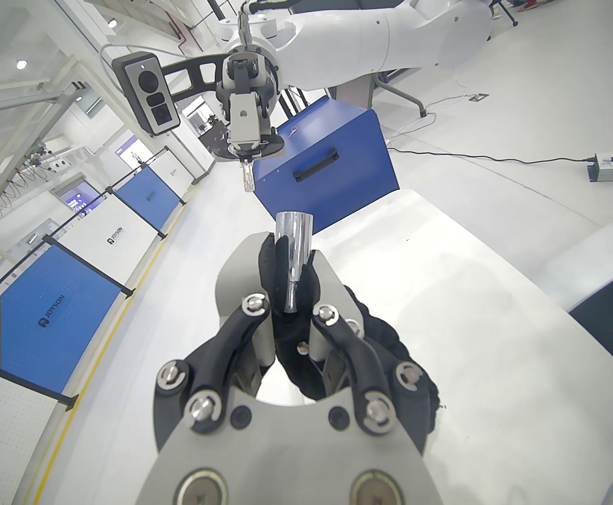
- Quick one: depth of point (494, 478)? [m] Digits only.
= 0.216
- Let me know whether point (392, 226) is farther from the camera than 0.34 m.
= Yes.
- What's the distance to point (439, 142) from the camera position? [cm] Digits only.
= 176.7
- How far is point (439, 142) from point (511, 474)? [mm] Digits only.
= 2147
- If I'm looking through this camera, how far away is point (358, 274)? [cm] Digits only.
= 52.5
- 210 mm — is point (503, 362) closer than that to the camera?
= No.
